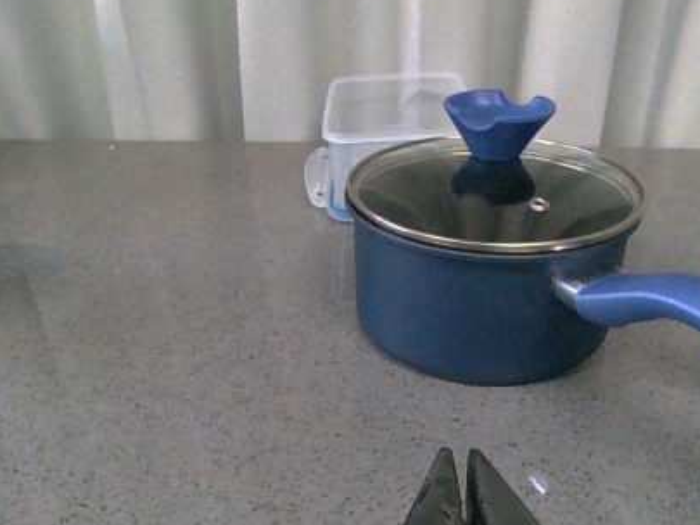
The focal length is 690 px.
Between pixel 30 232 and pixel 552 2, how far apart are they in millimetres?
527

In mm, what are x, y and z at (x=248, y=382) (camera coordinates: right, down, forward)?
(-57, 68, 385)

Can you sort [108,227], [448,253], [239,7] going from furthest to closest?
[239,7]
[108,227]
[448,253]

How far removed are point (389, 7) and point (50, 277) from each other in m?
0.43

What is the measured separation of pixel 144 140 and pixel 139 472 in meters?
0.54

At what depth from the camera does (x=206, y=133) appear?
0.79 metres

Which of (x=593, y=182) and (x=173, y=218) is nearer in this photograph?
(x=593, y=182)

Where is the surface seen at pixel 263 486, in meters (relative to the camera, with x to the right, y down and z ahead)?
(-0.040, 0.104, 0.314)

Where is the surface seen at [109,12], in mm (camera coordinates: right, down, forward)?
(-244, -254, 731)

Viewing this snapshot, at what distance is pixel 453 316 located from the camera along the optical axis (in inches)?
14.11

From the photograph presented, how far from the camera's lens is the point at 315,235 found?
1.836 feet

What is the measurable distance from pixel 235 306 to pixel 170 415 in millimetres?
114

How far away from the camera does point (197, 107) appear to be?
778 mm

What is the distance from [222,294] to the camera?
478 mm

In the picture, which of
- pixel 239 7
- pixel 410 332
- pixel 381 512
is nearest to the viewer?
pixel 381 512

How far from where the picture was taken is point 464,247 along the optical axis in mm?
337

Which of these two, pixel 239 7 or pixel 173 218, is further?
pixel 239 7

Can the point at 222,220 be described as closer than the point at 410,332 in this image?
No

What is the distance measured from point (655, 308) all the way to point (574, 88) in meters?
0.48

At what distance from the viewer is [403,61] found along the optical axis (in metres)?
0.74

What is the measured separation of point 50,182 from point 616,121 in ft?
1.93

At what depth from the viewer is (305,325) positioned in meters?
0.44

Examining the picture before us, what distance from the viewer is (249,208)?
61.5cm
